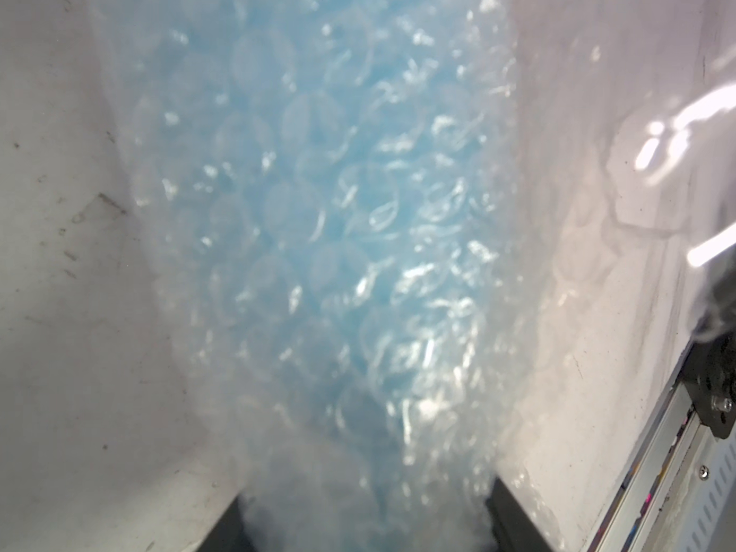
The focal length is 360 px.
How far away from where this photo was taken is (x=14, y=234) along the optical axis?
10.1cm

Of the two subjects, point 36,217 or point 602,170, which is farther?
point 602,170

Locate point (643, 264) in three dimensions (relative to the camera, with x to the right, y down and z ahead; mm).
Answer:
(182, -7, 228)

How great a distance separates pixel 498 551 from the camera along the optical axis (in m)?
0.07

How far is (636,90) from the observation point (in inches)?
8.76

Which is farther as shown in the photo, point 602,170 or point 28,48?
point 602,170

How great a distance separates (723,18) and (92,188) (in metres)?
0.44

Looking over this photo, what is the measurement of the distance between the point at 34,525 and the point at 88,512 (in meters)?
0.01

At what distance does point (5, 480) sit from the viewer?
10.2 centimetres

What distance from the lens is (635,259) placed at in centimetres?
22.4

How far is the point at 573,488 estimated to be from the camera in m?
0.20

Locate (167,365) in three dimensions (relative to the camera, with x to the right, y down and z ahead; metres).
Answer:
(-0.063, 0.026, 0.117)

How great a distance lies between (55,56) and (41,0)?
0.047ft

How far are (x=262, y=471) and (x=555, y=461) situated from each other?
17.5 cm

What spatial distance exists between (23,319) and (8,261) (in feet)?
0.05

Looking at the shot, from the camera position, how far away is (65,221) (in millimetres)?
105

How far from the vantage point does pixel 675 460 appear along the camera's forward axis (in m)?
0.25

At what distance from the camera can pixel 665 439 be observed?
0.803 feet

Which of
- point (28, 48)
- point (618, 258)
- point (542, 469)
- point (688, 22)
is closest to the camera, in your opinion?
point (28, 48)

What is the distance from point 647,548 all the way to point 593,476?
8.4 centimetres

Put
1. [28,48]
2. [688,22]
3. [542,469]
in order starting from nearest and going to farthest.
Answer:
[28,48] < [542,469] < [688,22]

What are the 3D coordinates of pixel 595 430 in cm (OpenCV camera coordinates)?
(13.6, 8.6, 20.9)

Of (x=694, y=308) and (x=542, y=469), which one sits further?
(x=694, y=308)
